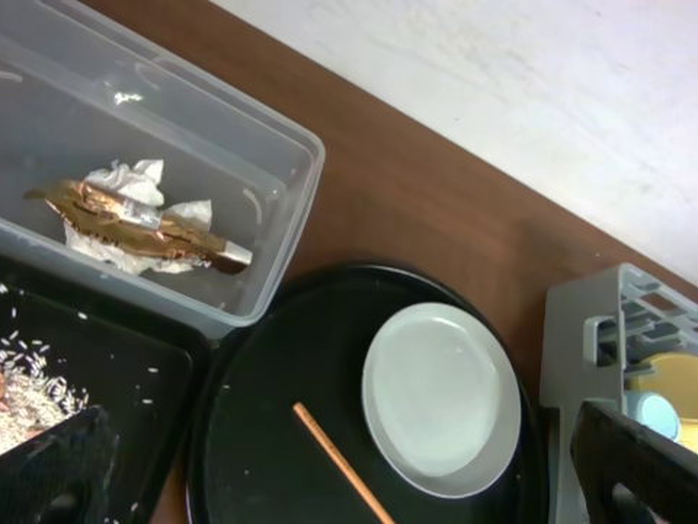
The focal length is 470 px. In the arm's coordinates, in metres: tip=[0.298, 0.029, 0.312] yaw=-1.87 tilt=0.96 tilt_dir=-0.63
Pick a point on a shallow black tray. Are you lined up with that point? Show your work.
Shallow black tray: at (265, 478)
Going straight down, the gripper lands at: (173, 465)
Offset right in the picture ≈ 0.076 m
Offset up in the picture ≈ -0.008 m
Picture right, in the arm's axes = (cos(yaw), sin(yaw)) = (cos(-1.87), sin(-1.87)) = (-0.295, -0.956)
Picture up, in the arm's axes = (-sin(yaw), cos(yaw)) = (0.956, -0.295)
Move = offset right * picture right + offset up * picture up = 0.076 * (-0.295, -0.956) + (-0.008) * (0.956, -0.295) = (-0.030, -0.070) m
New position = tip + move = (0.298, 0.029) + (-0.030, -0.070) = (0.268, -0.041) m
Length of the move = sqrt((-0.030)^2 + (-0.070)^2) = 0.076 m
Lined up (within 0.02 m)? 0.076 >= 0.02, so no
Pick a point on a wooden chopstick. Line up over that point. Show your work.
Wooden chopstick: at (300, 409)
Going straight down, the gripper lands at: (173, 465)
Offset right in the picture ≈ 0.103 m
Offset up in the picture ≈ 0.050 m
Picture right, in the arm's axes = (cos(yaw), sin(yaw)) = (cos(-1.87), sin(-1.87)) = (-0.295, -0.956)
Picture up, in the arm's axes = (-sin(yaw), cos(yaw)) = (0.956, -0.295)
Move = offset right * picture right + offset up * picture up = 0.103 * (-0.295, -0.956) + 0.050 * (0.956, -0.295) = (0.017, -0.113) m
New position = tip + move = (0.298, 0.029) + (0.017, -0.113) = (0.315, -0.084) m
Length of the move = sqrt(0.017^2 + (-0.113)^2) = 0.114 m
Lined up before moving (within 0.02 m)? 0.114 >= 0.02, so no
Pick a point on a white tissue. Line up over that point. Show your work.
White tissue: at (133, 182)
Going straight down, the gripper lands at: (173, 465)
Offset right in the picture ≈ -0.069 m
Offset up in the picture ≈ 0.209 m
Picture right, in the arm's axes = (cos(yaw), sin(yaw)) = (cos(-1.87), sin(-1.87)) = (-0.295, -0.956)
Picture up, in the arm's axes = (-sin(yaw), cos(yaw)) = (0.956, -0.295)
Move = offset right * picture right + offset up * picture up = -0.069 * (-0.295, -0.956) + 0.209 * (0.956, -0.295) = (0.220, 0.004) m
New position = tip + move = (0.298, 0.029) + (0.220, 0.004) = (0.518, 0.033) m
Length of the move = sqrt(0.220^2 + 0.004^2) = 0.220 m
Lined up before moving (within 0.02 m)? 0.220 >= 0.02, so no
